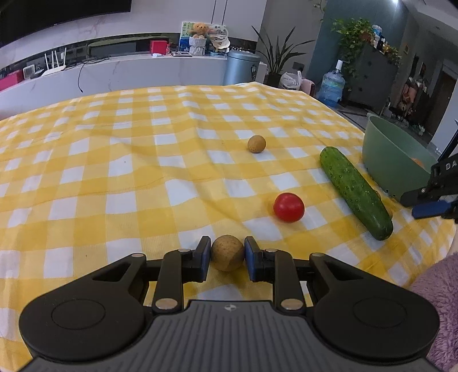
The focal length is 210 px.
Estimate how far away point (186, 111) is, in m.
0.34
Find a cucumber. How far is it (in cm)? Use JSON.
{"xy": [354, 191], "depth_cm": 22.1}
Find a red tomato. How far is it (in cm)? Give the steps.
Position in the image: (289, 207)
Endpoints: (285, 222), (292, 193)
Size in pixels = sqrt((292 - 285)^2 + (222 - 193)^2) = 30 px
Real size ≈ 2.8 cm
Distance = focal length * real size / size in pixels = 210 * 2.8 / 30 = 19.6 cm
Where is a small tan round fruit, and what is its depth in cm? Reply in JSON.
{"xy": [227, 251], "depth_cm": 13.4}
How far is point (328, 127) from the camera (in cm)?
42.4
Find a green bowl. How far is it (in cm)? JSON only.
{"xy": [392, 160], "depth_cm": 23.9}
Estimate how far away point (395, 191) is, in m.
0.26
